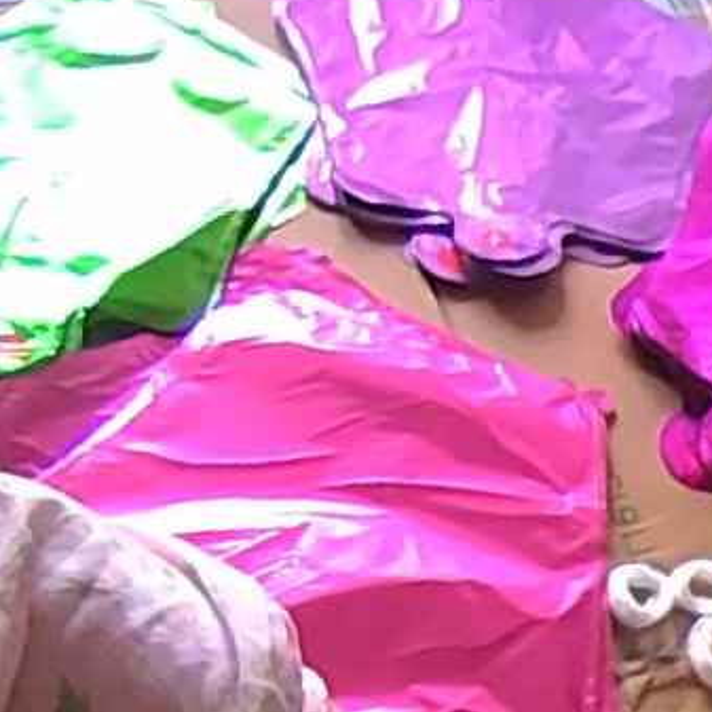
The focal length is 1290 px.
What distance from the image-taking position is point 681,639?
0.505m

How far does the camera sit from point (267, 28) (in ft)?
2.441

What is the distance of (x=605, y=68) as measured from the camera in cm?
72.3

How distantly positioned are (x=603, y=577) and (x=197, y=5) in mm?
413

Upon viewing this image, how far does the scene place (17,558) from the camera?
356 millimetres

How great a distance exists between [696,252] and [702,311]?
42 mm

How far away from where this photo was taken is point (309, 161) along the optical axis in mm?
664

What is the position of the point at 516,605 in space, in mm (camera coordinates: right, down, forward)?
(63, 98, 507)

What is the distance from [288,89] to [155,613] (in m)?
0.394

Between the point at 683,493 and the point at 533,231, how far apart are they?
0.151 meters

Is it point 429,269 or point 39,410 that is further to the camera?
point 429,269

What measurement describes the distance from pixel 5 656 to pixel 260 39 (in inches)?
18.78

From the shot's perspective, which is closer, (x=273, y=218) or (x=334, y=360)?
(x=334, y=360)

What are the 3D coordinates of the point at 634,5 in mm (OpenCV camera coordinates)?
(160, -200, 765)

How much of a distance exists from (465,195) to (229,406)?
16.6 cm

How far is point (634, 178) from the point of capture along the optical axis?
26.27 inches

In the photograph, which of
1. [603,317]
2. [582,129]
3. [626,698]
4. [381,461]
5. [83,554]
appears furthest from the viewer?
[582,129]

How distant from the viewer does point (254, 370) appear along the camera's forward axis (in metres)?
0.576

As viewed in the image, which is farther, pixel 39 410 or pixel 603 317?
pixel 603 317

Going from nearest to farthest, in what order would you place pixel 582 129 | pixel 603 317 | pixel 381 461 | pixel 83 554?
pixel 83 554 < pixel 381 461 < pixel 603 317 < pixel 582 129

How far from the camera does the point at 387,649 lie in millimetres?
492

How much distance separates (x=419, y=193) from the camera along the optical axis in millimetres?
645

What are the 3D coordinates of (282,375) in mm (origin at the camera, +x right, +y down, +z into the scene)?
(-33, 9, 573)
